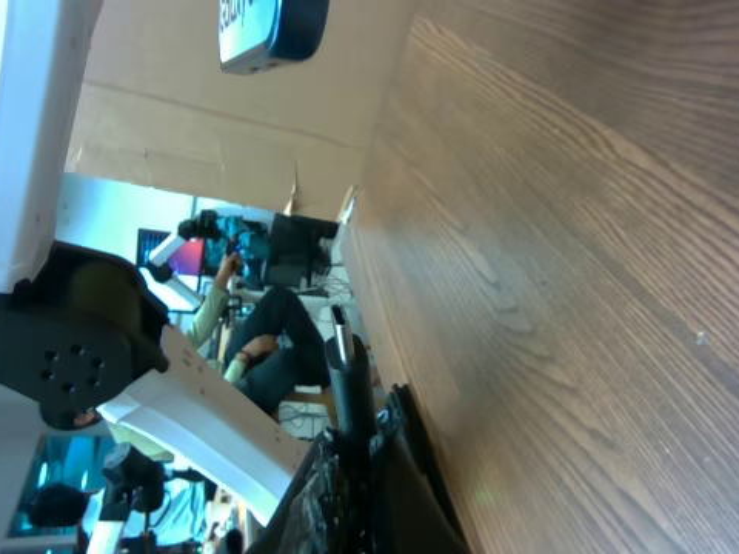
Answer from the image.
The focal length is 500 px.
proximity winner the spot at column 544, row 383 vs the spot at column 648, row 236 = the spot at column 648, row 236
farther from viewpoint the spot at column 413, row 345 vs the spot at column 190, row 377 = the spot at column 413, row 345
viewer distance to the spot at column 37, row 367 = 27.2 centimetres
